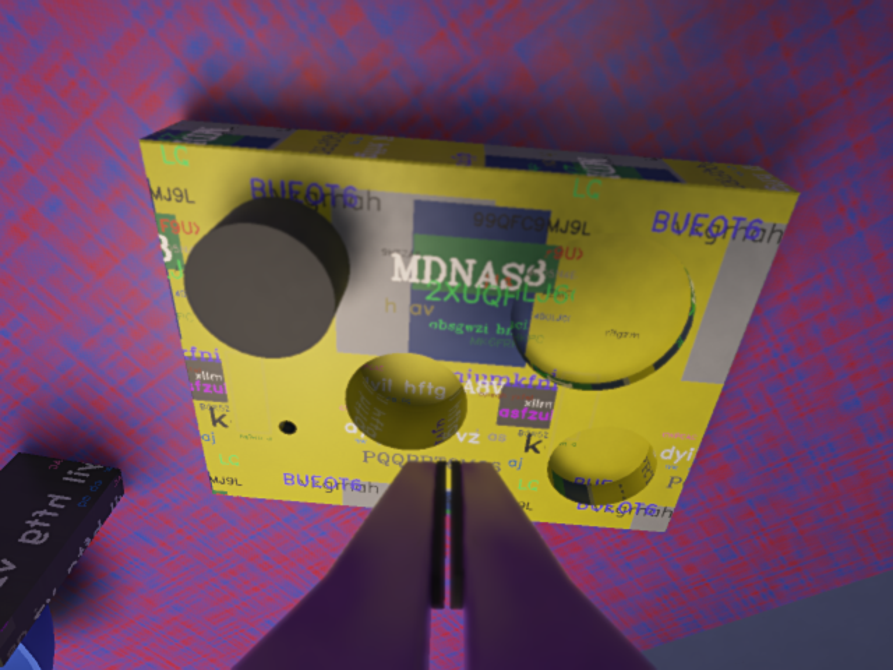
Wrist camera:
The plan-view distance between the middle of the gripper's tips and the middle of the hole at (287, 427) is 54 mm.
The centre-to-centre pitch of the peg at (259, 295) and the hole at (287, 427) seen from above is 53 mm.
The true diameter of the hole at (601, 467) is 32 mm.
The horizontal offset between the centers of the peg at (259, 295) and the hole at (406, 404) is 51 mm.
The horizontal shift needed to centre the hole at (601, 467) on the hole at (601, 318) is 51 mm.
